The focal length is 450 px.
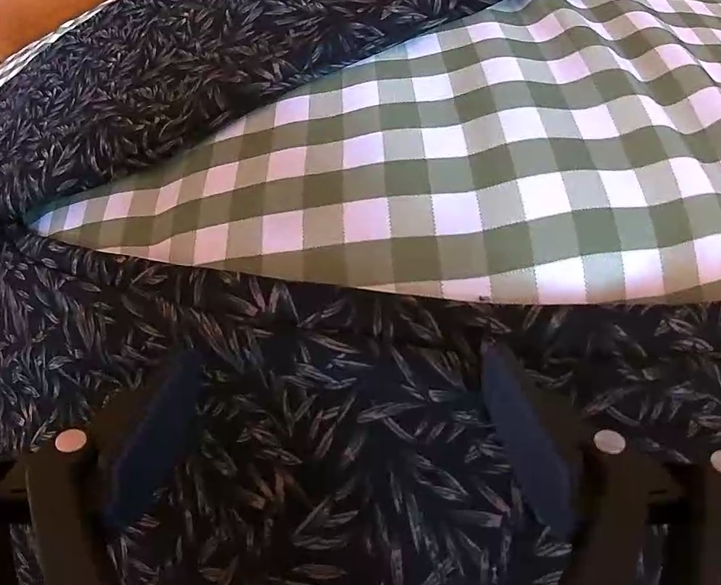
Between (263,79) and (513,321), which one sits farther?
(263,79)

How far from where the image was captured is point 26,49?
352mm

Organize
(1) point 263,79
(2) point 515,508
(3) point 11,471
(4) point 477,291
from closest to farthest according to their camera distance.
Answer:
(3) point 11,471, (2) point 515,508, (4) point 477,291, (1) point 263,79

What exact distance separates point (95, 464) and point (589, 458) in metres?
0.094

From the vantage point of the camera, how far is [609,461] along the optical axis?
0.072 meters

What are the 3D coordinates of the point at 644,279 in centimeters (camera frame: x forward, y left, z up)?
(11.8, -8.8, 0.1)

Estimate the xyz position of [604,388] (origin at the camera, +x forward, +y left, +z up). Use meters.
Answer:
(0.108, -0.067, -0.028)

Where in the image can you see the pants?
[337, 513]

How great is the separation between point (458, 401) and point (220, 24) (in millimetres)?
210

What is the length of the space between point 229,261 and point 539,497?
124 millimetres

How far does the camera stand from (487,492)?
105 mm

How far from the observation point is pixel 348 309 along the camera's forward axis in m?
0.129

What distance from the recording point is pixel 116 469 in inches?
2.74

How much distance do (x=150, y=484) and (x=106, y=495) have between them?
0.056 feet

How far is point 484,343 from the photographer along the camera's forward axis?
0.388ft

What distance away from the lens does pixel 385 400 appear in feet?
0.389

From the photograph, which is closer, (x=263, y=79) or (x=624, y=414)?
(x=624, y=414)

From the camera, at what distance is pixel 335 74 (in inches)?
7.03
